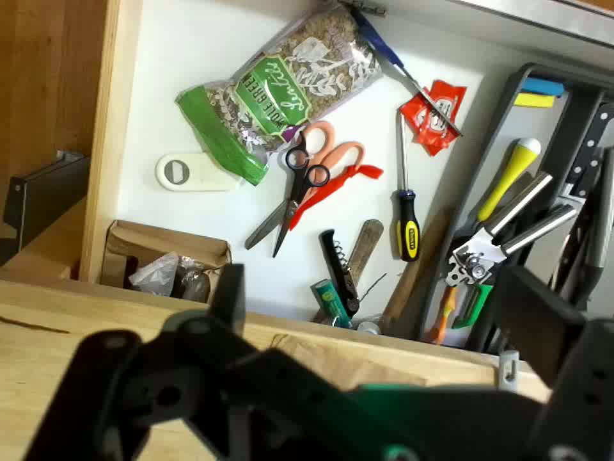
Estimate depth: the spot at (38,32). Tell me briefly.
Looks like 1.076 m.

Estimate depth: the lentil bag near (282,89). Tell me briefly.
Looks like 0.418 m.

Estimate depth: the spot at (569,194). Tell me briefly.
Looks like 0.610 m.

